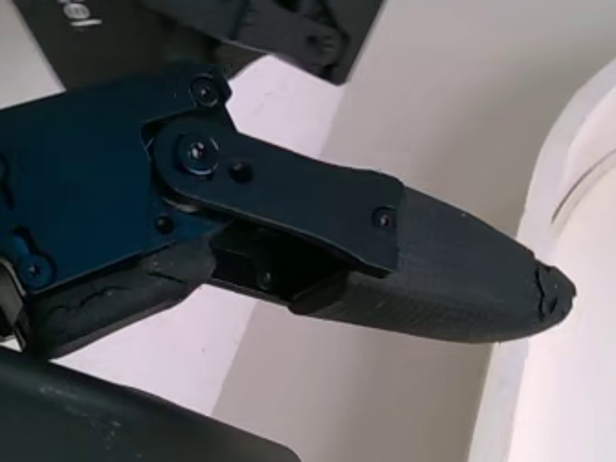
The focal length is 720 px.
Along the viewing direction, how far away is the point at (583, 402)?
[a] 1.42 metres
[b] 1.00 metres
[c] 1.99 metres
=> b
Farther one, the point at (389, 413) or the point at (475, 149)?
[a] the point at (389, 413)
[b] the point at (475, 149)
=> b
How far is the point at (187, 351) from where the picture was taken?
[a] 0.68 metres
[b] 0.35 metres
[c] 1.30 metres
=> a
